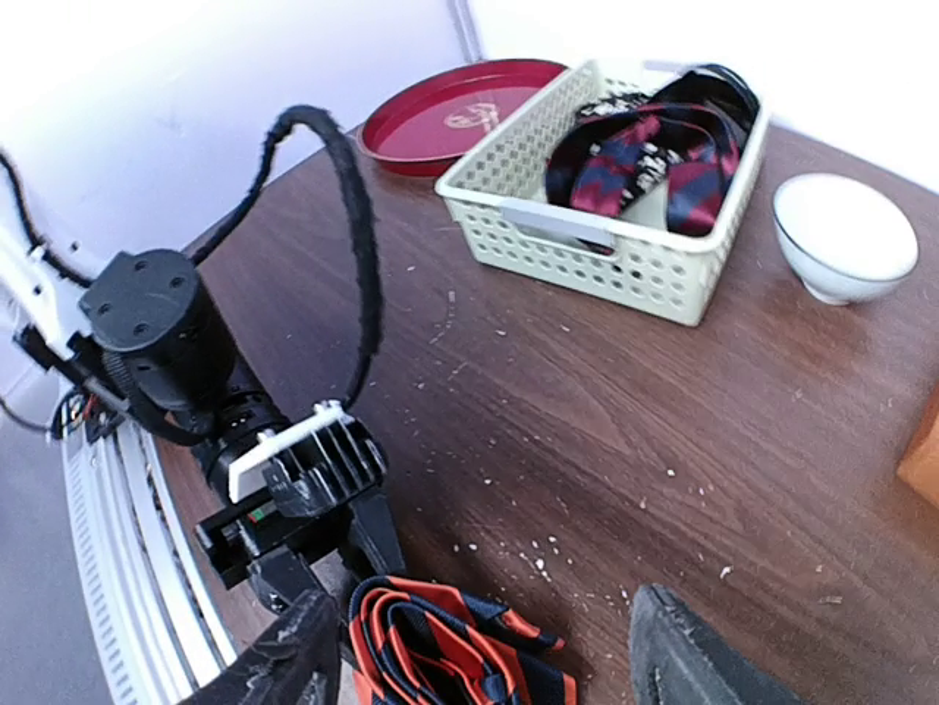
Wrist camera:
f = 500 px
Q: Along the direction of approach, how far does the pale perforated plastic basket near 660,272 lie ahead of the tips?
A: The pale perforated plastic basket near 660,272: 22.9 cm.
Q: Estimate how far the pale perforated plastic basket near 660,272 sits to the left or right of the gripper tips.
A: Just about 11.5 cm right.
